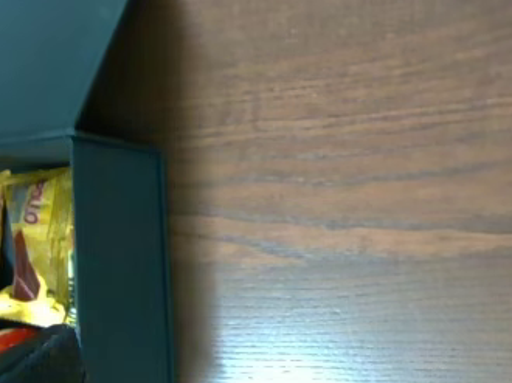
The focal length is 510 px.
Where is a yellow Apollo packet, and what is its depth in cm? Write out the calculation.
Pixel: (31, 303)
Edge pixels: (25, 323), (50, 170)
Size in pixels = √((50 − 25)² + (323 − 170)²) = 155 px
Real size ≈ 9.9 cm
Depth = focal length × real size / size in pixels = 510 × 9.9 / 155 = 32.6 cm
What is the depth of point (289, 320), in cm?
30.6
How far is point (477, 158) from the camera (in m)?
0.283
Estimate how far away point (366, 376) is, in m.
0.291
